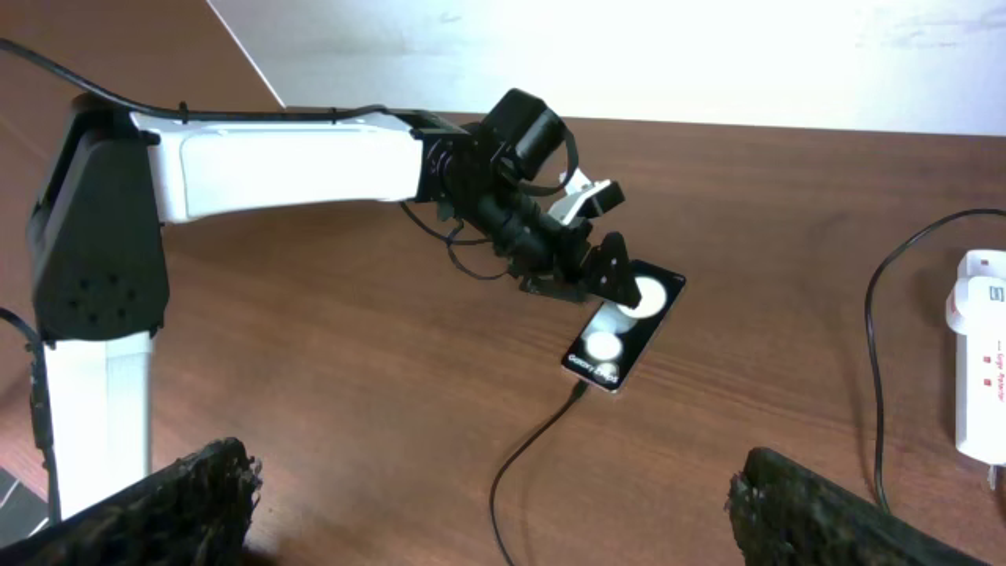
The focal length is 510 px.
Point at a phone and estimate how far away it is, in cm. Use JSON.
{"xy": [616, 335], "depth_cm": 56.0}
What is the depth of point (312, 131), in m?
0.336
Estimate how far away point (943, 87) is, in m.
0.578
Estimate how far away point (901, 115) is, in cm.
61.8
